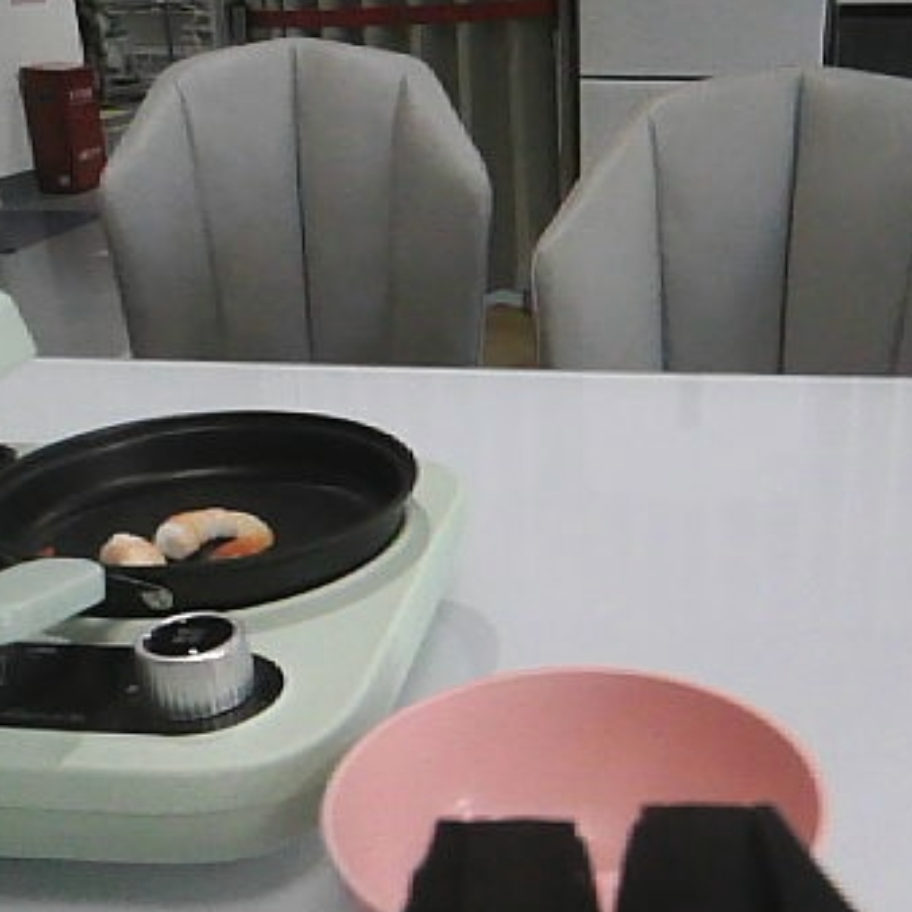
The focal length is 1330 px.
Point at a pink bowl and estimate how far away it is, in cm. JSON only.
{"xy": [586, 746], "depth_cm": 41.0}
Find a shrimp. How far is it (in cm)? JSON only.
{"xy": [244, 530], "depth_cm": 50.6}
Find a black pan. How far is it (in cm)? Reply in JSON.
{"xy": [327, 481], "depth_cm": 55.9}
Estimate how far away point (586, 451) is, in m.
0.761
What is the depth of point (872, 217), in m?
1.261
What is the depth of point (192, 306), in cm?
170.8
